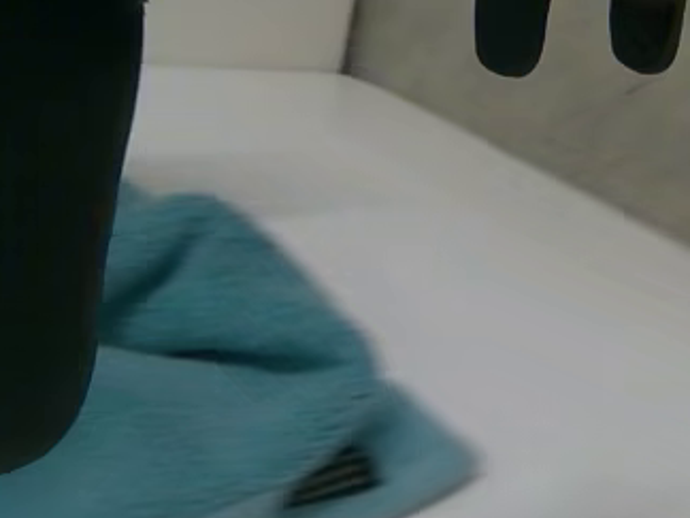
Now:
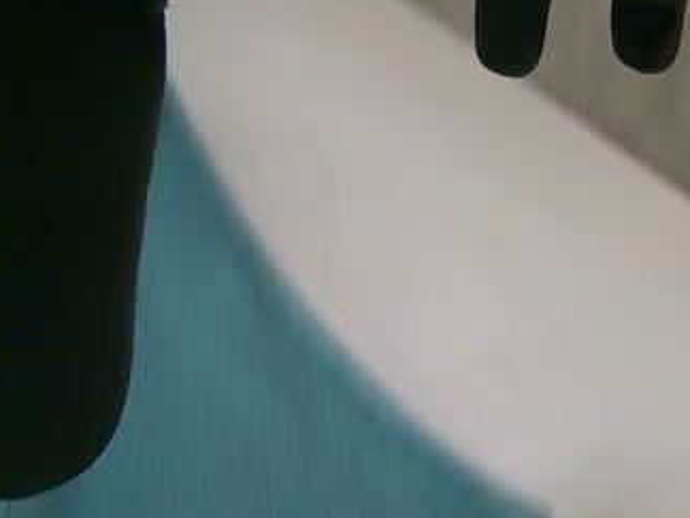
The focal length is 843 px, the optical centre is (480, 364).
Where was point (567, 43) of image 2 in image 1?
out of view
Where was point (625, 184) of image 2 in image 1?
out of view
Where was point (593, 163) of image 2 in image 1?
out of view
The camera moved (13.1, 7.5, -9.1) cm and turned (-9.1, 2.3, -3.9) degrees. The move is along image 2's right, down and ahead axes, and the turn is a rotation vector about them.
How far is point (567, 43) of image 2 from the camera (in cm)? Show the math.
Same point in image 1: out of view, so can't triangulate
Depth by eye ≈ 75.3 cm
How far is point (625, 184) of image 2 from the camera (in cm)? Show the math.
Same point in image 1: out of view, so can't triangulate
Depth by eye ≈ 69.6 cm
